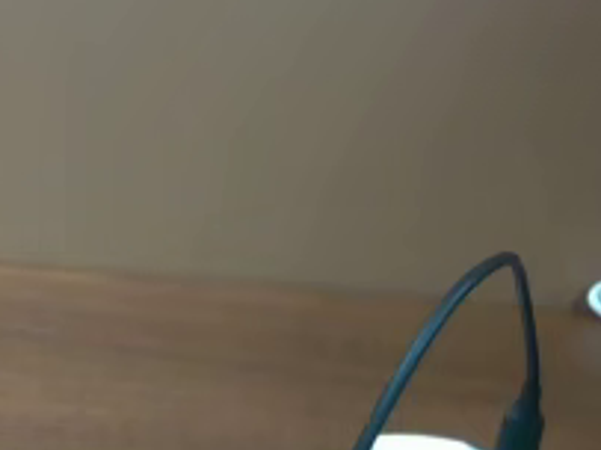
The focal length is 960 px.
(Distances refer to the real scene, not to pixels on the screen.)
The direct distance between the spot at pixel (108,404) and the spot at pixel (66,318) works out to 95 millimeters.
Seen from the camera, the spot at pixel (309,398) lies at a depth of 524 millimeters.
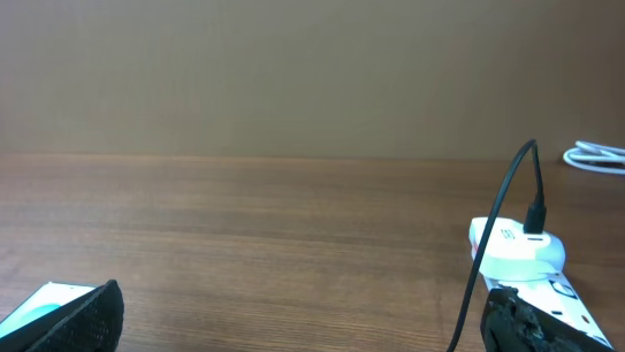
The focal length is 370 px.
The direct distance between the spot at pixel (536,67) and the spot at pixel (116,199) works out to 649 millimeters.
Seen from the camera, the spot at pixel (279,201) lies at a depth of 519 millimeters.
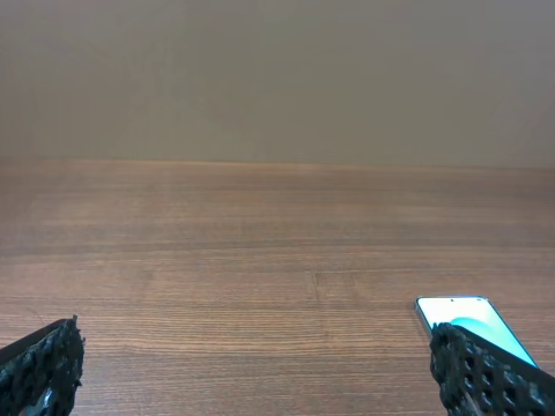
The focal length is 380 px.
The direct distance between the spot at pixel (140,142) and the spot at pixel (296,363) works out to 453 millimeters.
Seen from the camera, the spot at pixel (140,142) lies at a depth of 604 millimeters.
